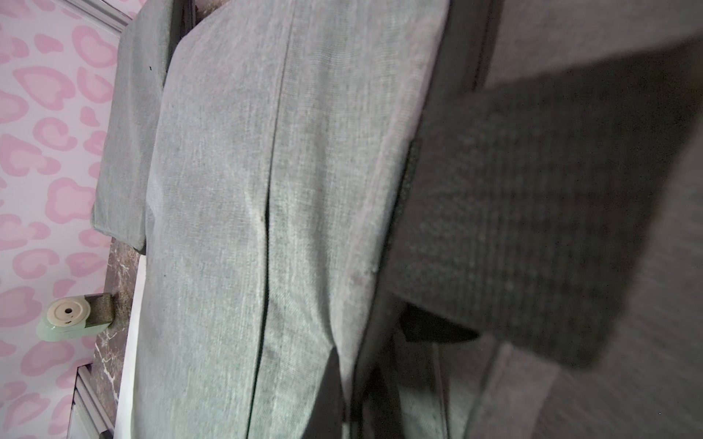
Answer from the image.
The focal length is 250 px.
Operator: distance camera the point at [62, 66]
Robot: 49.5 centimeters
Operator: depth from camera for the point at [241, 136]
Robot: 13.7 centimeters
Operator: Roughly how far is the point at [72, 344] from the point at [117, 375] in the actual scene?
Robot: 22.9 centimeters
